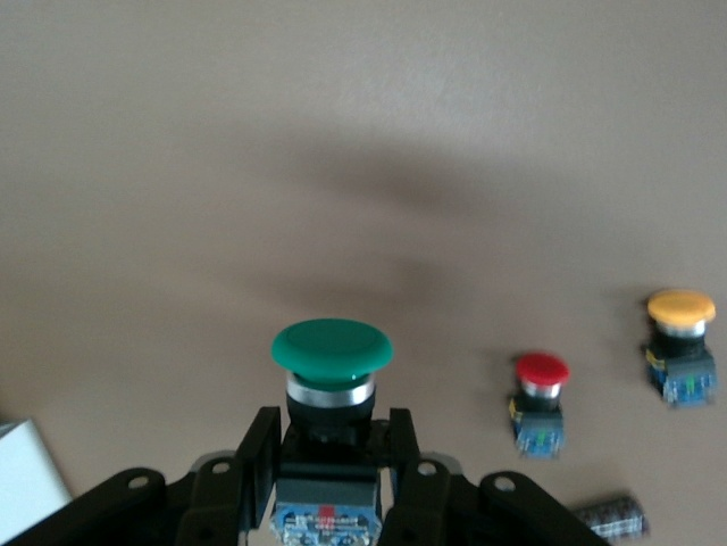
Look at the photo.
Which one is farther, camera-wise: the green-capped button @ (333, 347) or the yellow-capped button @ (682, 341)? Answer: The yellow-capped button.
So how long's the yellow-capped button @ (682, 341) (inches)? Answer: Roughly 3.4in.
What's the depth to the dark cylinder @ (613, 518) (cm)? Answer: Roughly 37.1cm.
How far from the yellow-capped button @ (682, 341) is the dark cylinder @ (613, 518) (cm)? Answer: Roughly 17.2cm.
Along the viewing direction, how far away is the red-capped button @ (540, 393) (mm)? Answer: Roughly 332mm.
